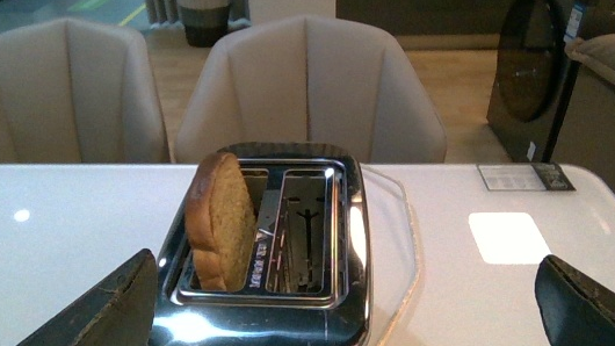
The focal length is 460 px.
Do I correct left or right to get aligned with the bread at [222, 220]? Reply in plain English. -> Compared with the jaws, the bread at [222, 220] is off to the left.
Is the toaster at [265, 311] located on the left relative to the gripper in this image? Yes or no? -> yes
Approach-axis distance from fingertips to the bread at [222, 220], please. A rough figure will do. Reply in plain English. -> Along where the gripper points, the separation between its tips and the bread at [222, 220] is 0.19m.
The toaster at [265, 311] relative to the end effector axis, up/down, as seen from the wrist camera? A rough figure will do. Reply in plain English. -> In the end effector's frame, the toaster at [265, 311]'s up/down displacement from the approach line is 0.15m down.
Along the tool's pointing axis, how far past the tip is the toaster at [265, 311]? A rough figure will do. Reply in plain English. -> The gripper's remaining advance to be level with the toaster at [265, 311] is 0.12m.
